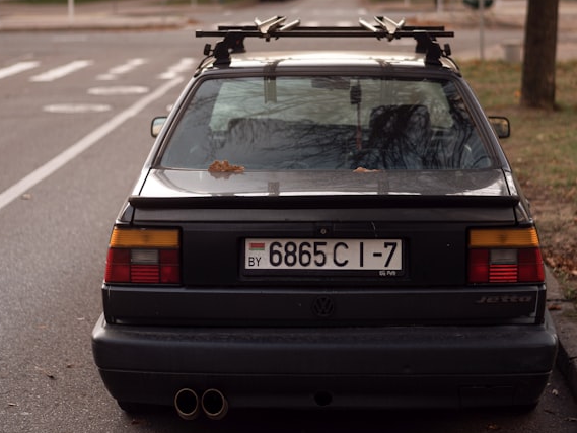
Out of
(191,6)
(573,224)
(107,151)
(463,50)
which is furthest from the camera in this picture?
(191,6)

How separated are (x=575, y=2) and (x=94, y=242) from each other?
54.8 m

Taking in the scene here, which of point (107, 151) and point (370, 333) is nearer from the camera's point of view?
point (370, 333)

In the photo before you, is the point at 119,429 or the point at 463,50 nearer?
the point at 119,429

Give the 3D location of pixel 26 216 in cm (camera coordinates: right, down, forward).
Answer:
(-202, 0, 950)

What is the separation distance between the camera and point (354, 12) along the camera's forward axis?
53.9 metres

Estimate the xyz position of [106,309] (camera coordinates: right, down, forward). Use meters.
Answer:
(-0.66, 0.34, 4.50)

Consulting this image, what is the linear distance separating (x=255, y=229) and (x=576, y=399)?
72.0 inches

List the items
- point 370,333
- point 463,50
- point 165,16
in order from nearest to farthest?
point 370,333
point 463,50
point 165,16

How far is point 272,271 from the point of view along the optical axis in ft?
14.3

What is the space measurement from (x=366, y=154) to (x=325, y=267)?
66cm

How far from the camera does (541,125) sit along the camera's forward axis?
44.5 feet

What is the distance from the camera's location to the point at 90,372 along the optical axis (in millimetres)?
5716

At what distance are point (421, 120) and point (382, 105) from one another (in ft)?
0.60

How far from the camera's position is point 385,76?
5.15m

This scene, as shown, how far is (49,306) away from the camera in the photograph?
6.91 m

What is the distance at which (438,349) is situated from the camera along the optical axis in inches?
167

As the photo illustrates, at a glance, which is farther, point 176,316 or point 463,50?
point 463,50

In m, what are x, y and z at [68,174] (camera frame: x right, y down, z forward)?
(-2.05, -0.39, 11.45)

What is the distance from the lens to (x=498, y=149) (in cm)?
486

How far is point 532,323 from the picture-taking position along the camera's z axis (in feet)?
14.4

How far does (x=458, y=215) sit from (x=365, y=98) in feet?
3.14

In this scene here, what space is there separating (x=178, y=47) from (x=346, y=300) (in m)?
26.6
